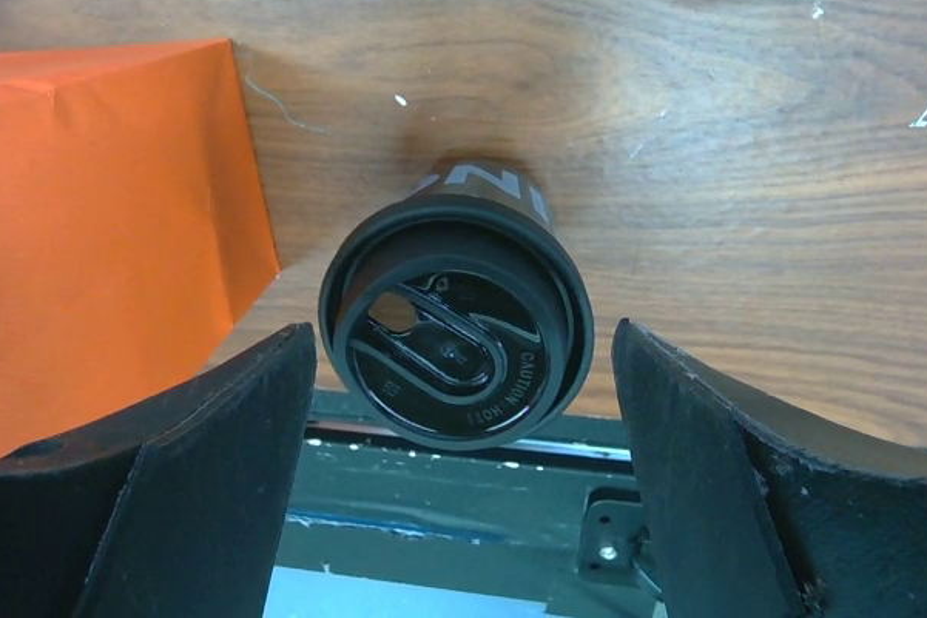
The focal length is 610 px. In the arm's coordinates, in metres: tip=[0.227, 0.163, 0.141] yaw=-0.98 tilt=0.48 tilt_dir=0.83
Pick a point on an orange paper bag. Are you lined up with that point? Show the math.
Orange paper bag: pixel (117, 241)
Where the gripper would land: (474, 282)
Offset right in the image ≈ -0.117 m
Offset up in the image ≈ 0.004 m
Image right, in the arm's axes = (cos(yaw), sin(yaw)) = (cos(-0.98), sin(-0.98)) = (0.557, -0.830)
Image up, in the arm's axes = (-sin(yaw), cos(yaw)) = (0.830, 0.557)
Move = offset right × image right + offset up × image up = -0.117 × (0.557, -0.830) + 0.004 × (0.830, 0.557) = (-0.062, 0.099) m
New position = tip + move = (0.227, 0.163) + (-0.062, 0.099) = (0.165, 0.262) m
Length of the move = √((-0.062)² + 0.099²) = 0.117 m
Lined up (within 0.02 m)? 0.117 ≥ 0.02, so no
